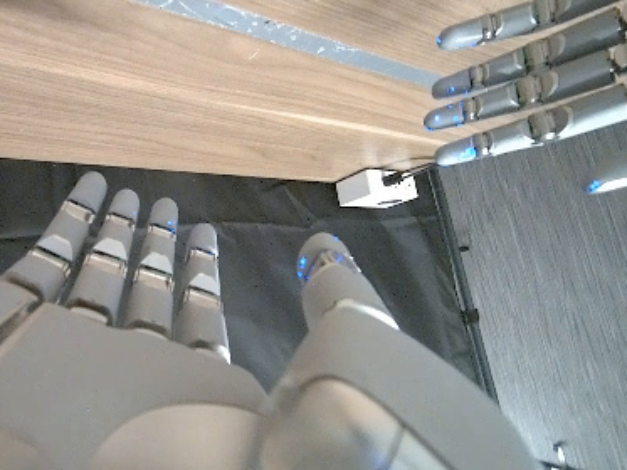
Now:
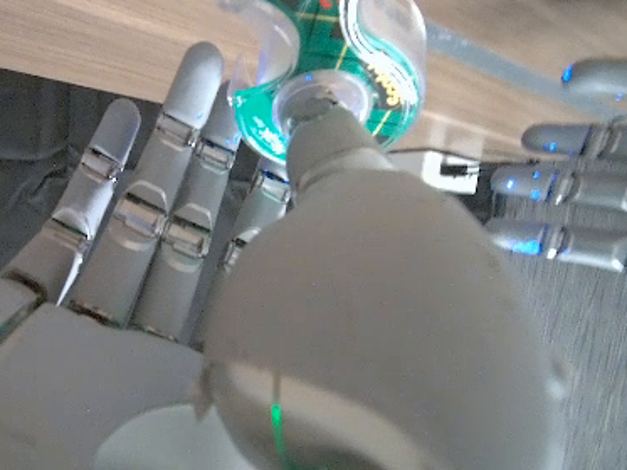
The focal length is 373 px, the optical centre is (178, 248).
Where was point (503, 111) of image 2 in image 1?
[404, 108]
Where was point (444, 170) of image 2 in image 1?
[385, 180]
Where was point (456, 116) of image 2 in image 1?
[375, 123]
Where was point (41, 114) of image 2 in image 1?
[55, 197]
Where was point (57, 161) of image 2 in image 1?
hidden
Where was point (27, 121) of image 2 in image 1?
[45, 203]
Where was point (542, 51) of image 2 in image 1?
[404, 45]
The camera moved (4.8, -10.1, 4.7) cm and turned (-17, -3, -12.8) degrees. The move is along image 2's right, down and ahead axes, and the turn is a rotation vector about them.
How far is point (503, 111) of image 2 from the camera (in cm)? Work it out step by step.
Match in image 1: (404, 108)
Lens distortion: small, but non-square pixels can throw off triangulation
Depth ≈ 34.7 cm
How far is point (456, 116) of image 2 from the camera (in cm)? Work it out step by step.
Match in image 1: (375, 123)
Lens distortion: small, but non-square pixels can throw off triangulation
Depth ≈ 37.8 cm
